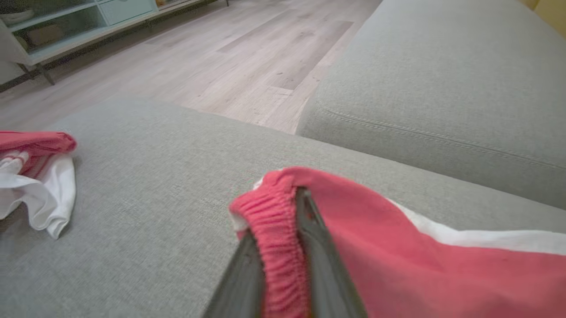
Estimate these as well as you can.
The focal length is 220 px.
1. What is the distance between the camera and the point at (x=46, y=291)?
Roughly 147 mm from the viewpoint.
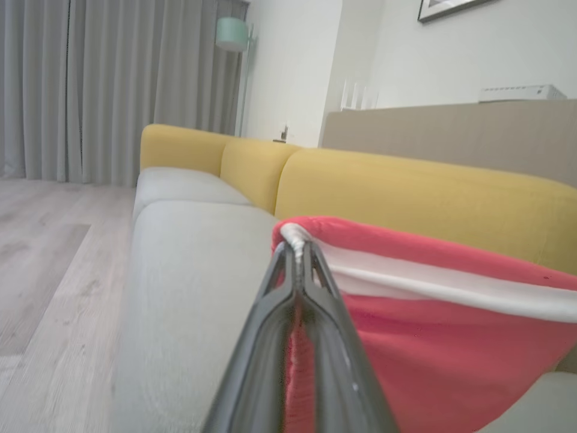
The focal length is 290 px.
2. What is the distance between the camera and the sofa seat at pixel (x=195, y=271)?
Roughly 618 mm from the viewpoint.
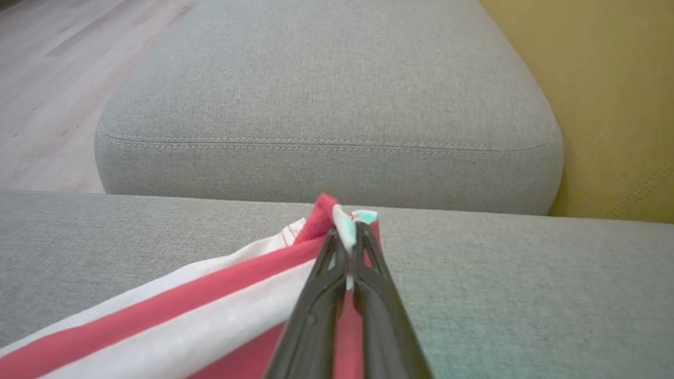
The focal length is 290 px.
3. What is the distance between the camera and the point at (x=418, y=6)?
Roughly 453 mm from the viewpoint.
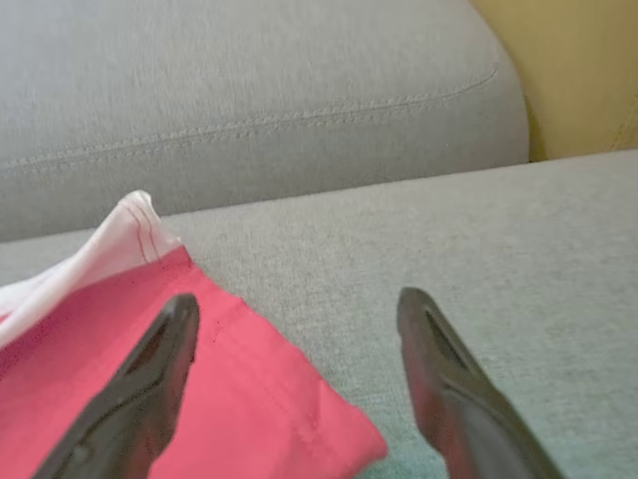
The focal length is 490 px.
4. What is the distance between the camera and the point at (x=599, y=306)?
Roughly 180 mm from the viewpoint.
